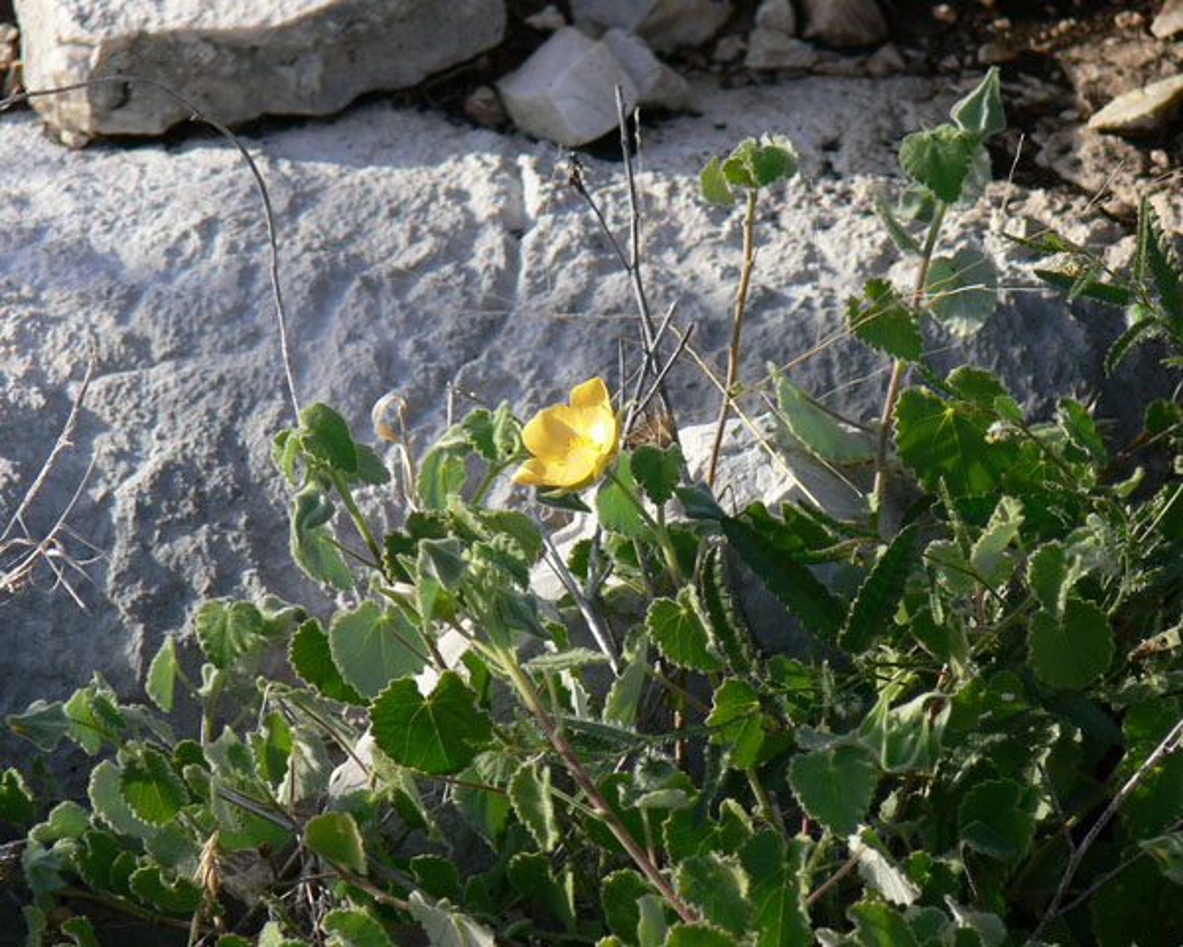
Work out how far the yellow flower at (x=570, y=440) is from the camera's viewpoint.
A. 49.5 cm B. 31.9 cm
A
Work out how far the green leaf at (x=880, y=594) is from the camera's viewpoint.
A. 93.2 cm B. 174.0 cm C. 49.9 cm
C
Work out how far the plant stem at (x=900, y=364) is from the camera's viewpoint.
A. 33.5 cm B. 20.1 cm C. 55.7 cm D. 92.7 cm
C
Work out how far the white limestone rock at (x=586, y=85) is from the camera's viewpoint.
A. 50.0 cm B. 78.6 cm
B
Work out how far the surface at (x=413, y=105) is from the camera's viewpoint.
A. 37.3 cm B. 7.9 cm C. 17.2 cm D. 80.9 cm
D
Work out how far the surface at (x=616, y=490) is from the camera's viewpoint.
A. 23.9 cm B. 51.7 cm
B
